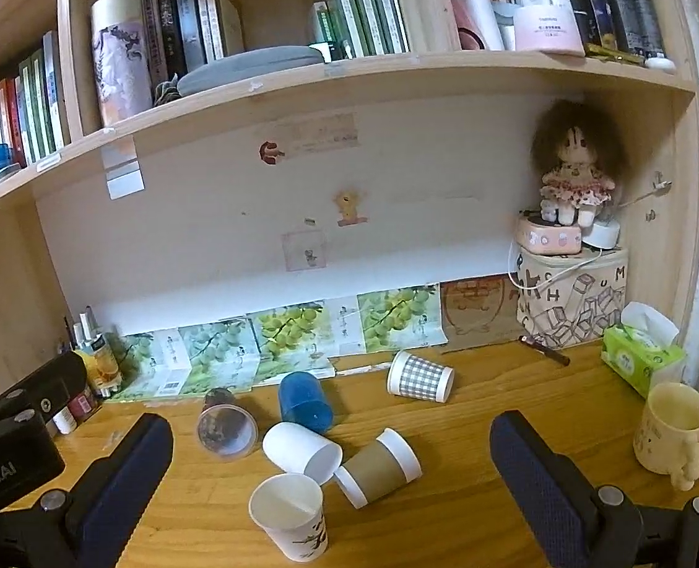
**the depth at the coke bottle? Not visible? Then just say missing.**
missing

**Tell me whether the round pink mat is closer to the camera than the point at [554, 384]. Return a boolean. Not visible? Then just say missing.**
missing

**How do the point at [274, 272] and the point at [497, 510] compare, which is closer to the camera?**
The point at [497, 510].

**Range to the checkered cup? Not visible? Then just say missing.**
Around 53.5 cm.

**Less than 93 cm between the lens and the blue cup? Return a boolean. Not visible? Then just say missing.**
True.

**Please report the distance between the lens and the plain white cup at [299, 453]. Not visible? Then just say missing.**
Around 42.2 cm.

**Find a brown-sleeved cup. Give the pixel, then the depth in centimetres. Not visible? Then just say missing.**
[380, 466], 38.2 cm

